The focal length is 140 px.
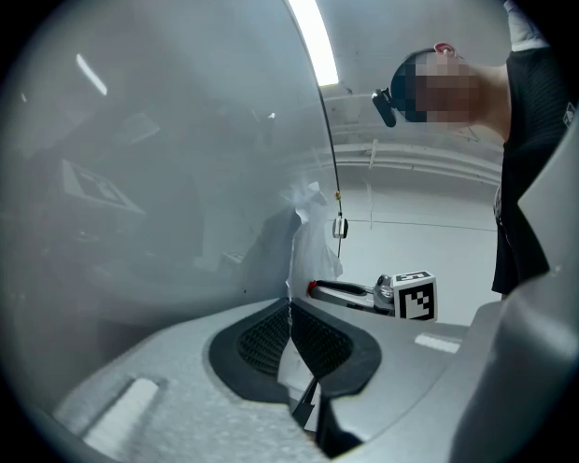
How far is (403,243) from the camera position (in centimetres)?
131.3

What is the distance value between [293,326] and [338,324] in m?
0.046

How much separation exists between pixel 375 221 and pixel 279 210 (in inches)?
68.98

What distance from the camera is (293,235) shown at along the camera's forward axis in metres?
0.166

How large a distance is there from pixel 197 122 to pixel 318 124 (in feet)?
1.088

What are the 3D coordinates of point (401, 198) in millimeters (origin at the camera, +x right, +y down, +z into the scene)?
(1490, -441, 1570)

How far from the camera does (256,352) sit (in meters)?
0.063

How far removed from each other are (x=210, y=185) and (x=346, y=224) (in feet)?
2.780

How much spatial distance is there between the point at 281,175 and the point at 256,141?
0.045 m

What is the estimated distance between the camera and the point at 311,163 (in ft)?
0.757

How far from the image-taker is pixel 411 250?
1.247 meters

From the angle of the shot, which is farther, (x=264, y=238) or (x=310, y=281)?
(x=310, y=281)

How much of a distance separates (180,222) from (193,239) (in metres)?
0.010

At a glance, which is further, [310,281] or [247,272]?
[310,281]

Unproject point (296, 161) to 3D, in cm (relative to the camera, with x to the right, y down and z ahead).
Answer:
(0.9, -8.9, 16.9)

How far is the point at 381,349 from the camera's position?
0.042 meters

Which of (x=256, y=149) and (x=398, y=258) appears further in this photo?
(x=398, y=258)

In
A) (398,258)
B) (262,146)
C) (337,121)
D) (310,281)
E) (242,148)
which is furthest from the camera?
(337,121)

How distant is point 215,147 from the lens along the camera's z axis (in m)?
0.065

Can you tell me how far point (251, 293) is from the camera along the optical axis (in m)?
0.099

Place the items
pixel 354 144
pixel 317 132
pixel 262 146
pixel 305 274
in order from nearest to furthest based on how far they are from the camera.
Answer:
pixel 262 146 < pixel 305 274 < pixel 317 132 < pixel 354 144

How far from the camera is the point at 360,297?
0.200 m

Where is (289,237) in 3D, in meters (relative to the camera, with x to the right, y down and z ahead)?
(-0.001, 0.007, 0.157)
